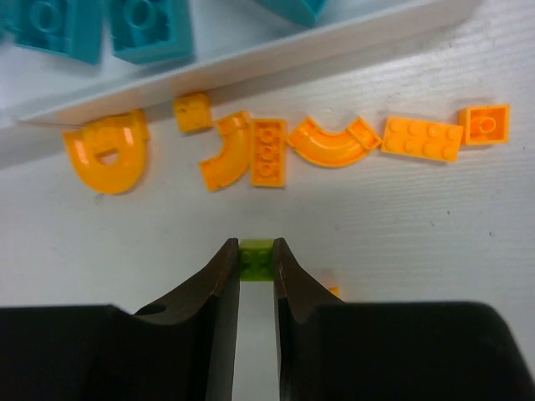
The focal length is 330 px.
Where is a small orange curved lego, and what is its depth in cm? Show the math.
Pixel: (326, 149)
Edge pixels: (287, 142), (380, 142)
Size in the image = 380 − 287 = 93 px
Actual size ≈ 4.2 cm
Depth = focal length × actual size / size in the image = 330 × 4.2 / 93 = 14.9 cm
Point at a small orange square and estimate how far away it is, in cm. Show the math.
Pixel: (486, 123)
Edge pixels: (483, 106), (486, 144)
Size in the image = √((486 − 483)² + (144 − 106)²) = 38 px
Actual size ≈ 1.6 cm
Depth = focal length × actual size / size in the image = 330 × 1.6 / 38 = 13.9 cm
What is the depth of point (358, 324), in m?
0.03
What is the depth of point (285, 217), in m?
0.17
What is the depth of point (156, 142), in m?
0.18
